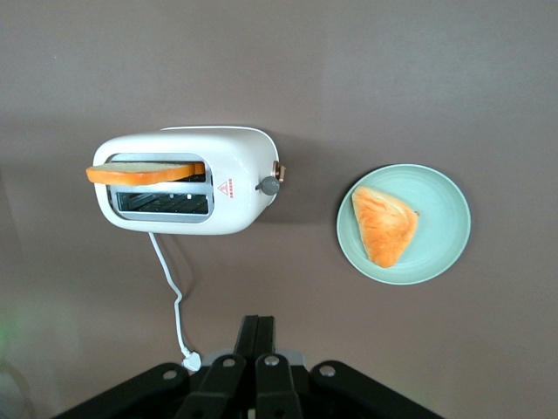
(1) Pushing the cream-white toaster over toward the pastry: left or right, camera view?
Solution: right
(2) In image pixel coordinates, with x growing rightward, does the pastry have a smaller x value than the cream-white toaster?
Solution: no
(3) For the shortest reach from an image edge to the green plate near (443, 200), should the arm enter from the left or right edge?
Solution: right
